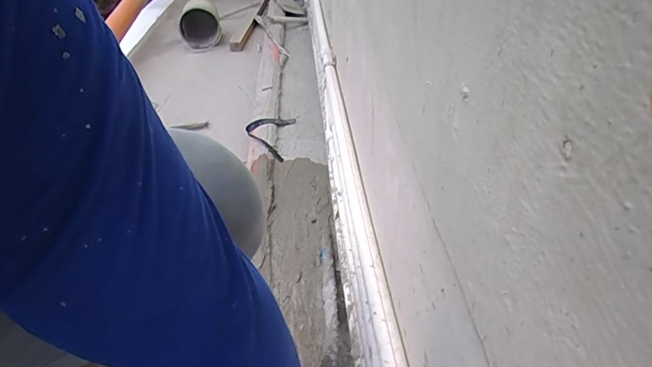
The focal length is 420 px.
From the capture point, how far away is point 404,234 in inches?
15.51

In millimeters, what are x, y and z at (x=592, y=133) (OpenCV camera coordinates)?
(75, -14, 119)

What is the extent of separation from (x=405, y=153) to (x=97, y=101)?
25.6 centimetres

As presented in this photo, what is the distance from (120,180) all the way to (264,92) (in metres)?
1.162

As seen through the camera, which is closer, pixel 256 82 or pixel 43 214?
pixel 43 214

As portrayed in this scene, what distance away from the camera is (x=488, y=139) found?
0.191 m

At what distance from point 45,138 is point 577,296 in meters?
0.194

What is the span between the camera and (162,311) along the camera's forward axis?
0.228 meters

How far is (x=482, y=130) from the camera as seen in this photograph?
196mm

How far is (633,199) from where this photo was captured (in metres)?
0.106

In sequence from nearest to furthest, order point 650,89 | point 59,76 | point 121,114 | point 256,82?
1. point 650,89
2. point 59,76
3. point 121,114
4. point 256,82

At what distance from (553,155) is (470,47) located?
0.085m

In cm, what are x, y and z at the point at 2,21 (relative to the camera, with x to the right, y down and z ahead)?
(-10.7, -5.3, 14.2)

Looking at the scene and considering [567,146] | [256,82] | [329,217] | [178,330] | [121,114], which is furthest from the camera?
[256,82]

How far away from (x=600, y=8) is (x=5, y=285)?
0.239 metres

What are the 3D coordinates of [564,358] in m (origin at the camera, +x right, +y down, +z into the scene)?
(0.082, 0.060, 0.144)

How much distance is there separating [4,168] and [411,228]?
0.965 ft

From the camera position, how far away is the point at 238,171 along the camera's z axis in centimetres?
37.1

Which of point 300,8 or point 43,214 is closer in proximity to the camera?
point 43,214

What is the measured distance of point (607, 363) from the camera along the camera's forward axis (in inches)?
4.77

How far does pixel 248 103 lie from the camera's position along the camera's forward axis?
4.477 ft

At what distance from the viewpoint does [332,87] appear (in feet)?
2.752

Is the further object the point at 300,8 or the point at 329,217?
the point at 300,8
